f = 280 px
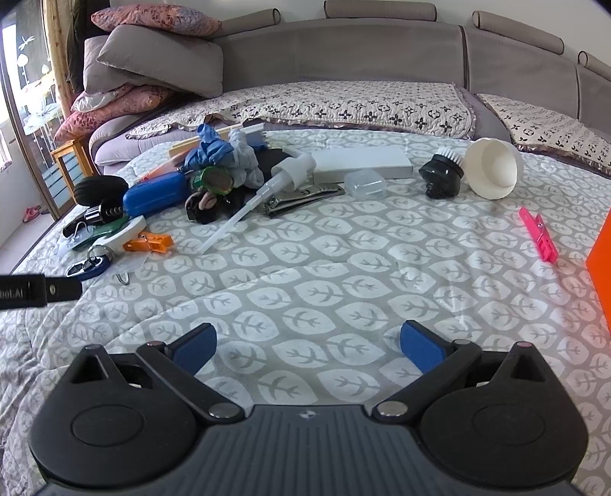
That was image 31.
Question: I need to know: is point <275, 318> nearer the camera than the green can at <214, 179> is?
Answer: yep

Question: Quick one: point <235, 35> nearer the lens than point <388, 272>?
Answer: nope

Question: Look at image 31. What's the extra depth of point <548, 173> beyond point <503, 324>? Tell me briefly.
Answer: Around 5.1 in deeper.

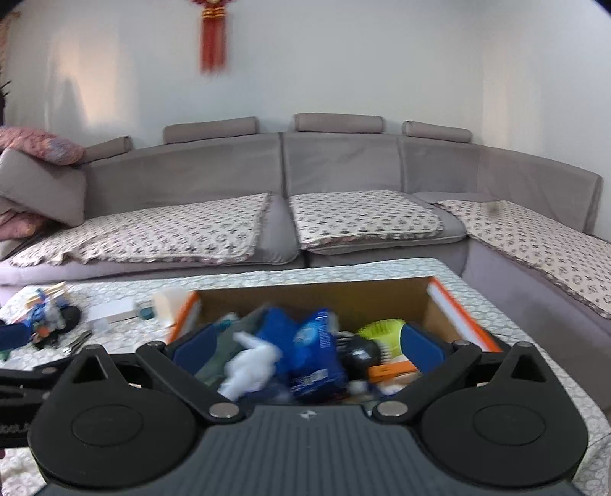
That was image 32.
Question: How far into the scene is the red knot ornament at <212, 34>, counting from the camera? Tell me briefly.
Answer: 47.1 in.

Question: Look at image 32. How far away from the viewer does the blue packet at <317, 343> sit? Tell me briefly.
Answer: Roughly 10.0 in from the viewpoint.

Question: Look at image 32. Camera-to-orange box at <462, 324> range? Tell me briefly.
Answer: The orange box at <462, 324> sits about 9.7 in away.

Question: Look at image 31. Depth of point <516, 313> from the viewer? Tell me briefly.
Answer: Roughly 5.5 in from the viewpoint.

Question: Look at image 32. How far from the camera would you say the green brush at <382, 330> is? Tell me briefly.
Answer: Its depth is about 11.4 in.

